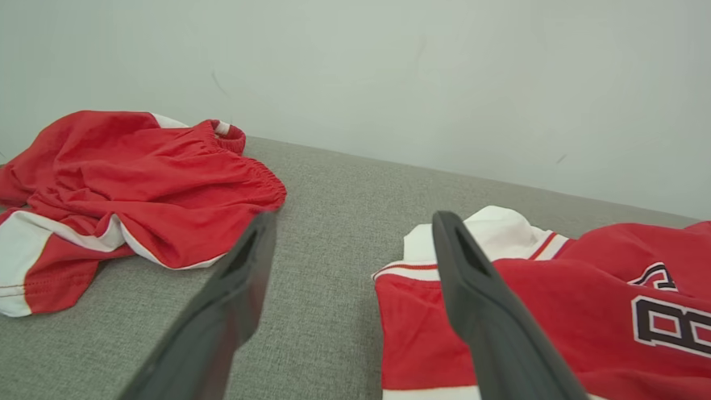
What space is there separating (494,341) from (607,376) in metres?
0.155

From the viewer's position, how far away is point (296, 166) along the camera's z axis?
1.315 ft

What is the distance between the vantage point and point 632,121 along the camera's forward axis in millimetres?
579

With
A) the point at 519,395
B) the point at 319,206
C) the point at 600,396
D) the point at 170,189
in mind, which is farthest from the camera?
the point at 319,206

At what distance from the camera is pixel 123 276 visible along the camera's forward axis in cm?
23.8

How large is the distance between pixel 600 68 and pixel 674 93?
0.117 m

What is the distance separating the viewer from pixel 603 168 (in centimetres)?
61.4

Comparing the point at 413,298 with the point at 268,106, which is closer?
the point at 413,298

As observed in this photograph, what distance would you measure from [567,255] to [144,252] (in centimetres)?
26.9

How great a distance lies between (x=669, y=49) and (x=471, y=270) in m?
0.649

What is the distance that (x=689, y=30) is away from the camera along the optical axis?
0.519 meters

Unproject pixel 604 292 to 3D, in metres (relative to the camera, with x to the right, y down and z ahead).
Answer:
(0.132, 0.049, 0.209)

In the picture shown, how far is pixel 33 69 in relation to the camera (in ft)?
1.985

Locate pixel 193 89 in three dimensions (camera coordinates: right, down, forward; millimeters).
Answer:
(-254, -173, 603)

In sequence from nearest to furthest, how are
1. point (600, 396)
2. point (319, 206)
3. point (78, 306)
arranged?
point (600, 396) → point (78, 306) → point (319, 206)

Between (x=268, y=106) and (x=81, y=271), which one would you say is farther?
(x=268, y=106)

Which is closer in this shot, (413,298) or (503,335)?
(503,335)

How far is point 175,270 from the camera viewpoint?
0.804ft

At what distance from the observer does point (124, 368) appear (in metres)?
0.192

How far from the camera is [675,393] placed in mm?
183

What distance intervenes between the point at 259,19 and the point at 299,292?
1.487 ft

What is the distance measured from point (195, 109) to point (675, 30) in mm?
706

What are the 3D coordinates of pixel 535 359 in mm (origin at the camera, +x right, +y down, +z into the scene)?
(29, 26, 65)
